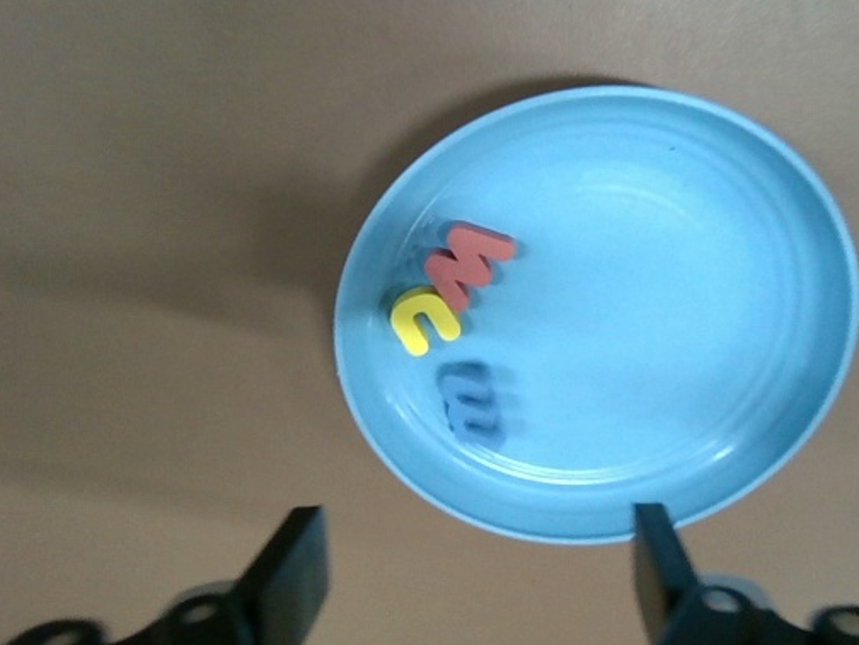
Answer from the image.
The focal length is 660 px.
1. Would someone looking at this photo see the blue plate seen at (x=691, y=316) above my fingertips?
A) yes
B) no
A
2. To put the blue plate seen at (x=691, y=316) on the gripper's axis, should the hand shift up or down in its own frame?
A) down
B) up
B
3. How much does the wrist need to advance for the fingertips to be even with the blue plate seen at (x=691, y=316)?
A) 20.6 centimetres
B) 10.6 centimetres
B
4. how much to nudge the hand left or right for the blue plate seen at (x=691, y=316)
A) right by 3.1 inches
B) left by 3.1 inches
A
